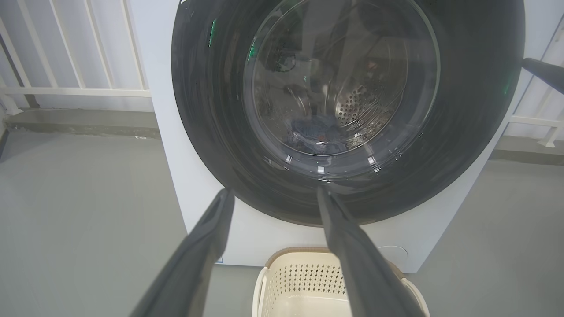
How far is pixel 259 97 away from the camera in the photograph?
36.9cm

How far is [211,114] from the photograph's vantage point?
0.338m

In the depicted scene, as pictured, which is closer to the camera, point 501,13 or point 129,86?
point 501,13

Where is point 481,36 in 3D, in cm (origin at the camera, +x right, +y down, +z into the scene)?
(26.2, -17.4, 26.2)

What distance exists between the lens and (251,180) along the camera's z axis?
0.417 m

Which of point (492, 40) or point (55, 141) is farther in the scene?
point (55, 141)

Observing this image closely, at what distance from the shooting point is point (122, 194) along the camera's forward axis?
72.3 centimetres

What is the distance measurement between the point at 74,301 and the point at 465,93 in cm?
84.5

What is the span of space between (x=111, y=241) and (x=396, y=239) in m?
0.743

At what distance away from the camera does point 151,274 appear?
1.718ft

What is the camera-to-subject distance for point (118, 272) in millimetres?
515

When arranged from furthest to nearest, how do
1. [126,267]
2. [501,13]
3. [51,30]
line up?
1. [51,30]
2. [126,267]
3. [501,13]

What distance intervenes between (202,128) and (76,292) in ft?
1.638

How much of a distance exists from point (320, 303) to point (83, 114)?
51.52 inches

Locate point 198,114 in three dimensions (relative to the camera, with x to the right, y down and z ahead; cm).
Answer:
(-12.4, -8.2, 32.1)

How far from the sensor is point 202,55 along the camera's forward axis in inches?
11.16

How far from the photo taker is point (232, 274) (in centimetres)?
55.5

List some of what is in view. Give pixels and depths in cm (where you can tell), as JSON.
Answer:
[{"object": "clothes", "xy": [317, 134]}, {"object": "white railing", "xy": [72, 66], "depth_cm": 88.8}]
